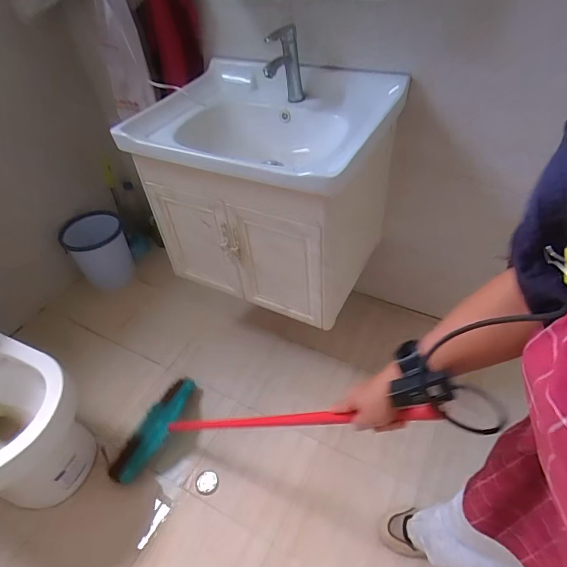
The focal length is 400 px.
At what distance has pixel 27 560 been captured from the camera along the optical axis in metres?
1.03

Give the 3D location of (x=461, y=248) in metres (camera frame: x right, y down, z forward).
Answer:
(0.676, -0.133, 1.542)

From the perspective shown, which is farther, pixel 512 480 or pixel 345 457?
pixel 345 457

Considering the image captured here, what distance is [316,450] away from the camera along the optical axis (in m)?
1.18

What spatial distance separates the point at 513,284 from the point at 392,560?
87.3 cm

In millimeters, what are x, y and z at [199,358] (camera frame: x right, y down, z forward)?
(-299, 266, 1432)

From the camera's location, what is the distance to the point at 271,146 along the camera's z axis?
1.14m

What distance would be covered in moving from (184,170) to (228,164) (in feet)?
0.50

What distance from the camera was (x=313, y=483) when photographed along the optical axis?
3.715 feet

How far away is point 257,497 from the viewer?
1.13 metres

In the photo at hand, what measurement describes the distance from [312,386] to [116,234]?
39.01 inches

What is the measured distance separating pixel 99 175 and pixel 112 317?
0.58 m

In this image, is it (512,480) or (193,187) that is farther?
(193,187)

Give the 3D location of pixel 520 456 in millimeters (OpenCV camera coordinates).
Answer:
(269, 196, 460)

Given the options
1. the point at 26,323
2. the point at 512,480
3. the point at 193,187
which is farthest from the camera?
the point at 26,323

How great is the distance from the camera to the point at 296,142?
111.5 centimetres

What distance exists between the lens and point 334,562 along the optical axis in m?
1.01

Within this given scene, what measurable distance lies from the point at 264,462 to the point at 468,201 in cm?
113.4

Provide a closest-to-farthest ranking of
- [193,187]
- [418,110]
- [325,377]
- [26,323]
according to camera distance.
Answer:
[193,187]
[418,110]
[325,377]
[26,323]

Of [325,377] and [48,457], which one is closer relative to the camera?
[48,457]

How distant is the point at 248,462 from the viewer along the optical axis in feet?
3.87

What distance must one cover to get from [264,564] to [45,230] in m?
1.56

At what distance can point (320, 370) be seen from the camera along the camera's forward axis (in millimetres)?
1362
